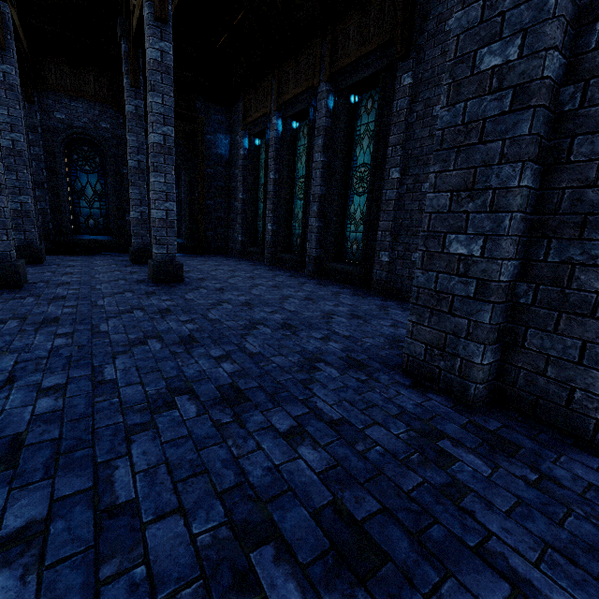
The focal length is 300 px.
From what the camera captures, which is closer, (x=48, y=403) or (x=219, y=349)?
(x=48, y=403)

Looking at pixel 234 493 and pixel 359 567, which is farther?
pixel 234 493

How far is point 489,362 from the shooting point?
105 inches

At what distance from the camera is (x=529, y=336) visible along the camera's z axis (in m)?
2.57

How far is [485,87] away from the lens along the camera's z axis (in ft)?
8.07

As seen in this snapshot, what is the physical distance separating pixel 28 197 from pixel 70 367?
8712 mm

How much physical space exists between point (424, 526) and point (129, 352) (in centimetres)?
321

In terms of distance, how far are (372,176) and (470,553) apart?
7836mm

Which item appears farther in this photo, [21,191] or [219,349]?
[21,191]

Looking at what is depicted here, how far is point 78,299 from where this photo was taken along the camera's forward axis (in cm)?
538

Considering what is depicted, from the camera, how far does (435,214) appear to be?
289cm

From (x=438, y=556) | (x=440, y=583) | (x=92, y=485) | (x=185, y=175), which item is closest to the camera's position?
(x=440, y=583)

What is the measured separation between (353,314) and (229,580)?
4.71 meters

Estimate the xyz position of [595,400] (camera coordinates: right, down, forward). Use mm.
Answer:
(2229, 757, 2254)

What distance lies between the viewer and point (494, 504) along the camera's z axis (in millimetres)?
1720

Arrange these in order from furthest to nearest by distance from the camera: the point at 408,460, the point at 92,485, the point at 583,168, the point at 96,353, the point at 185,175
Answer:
1. the point at 185,175
2. the point at 96,353
3. the point at 583,168
4. the point at 408,460
5. the point at 92,485

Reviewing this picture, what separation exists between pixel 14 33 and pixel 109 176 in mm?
4574

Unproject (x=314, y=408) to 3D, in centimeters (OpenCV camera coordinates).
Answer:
(12, 93, 254)

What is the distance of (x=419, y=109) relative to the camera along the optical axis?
6465 millimetres

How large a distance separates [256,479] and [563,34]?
3.67 m

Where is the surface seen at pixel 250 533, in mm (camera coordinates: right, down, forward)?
(-240, 1146, 1464)

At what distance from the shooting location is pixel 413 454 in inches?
81.9

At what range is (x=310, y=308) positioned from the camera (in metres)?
5.89
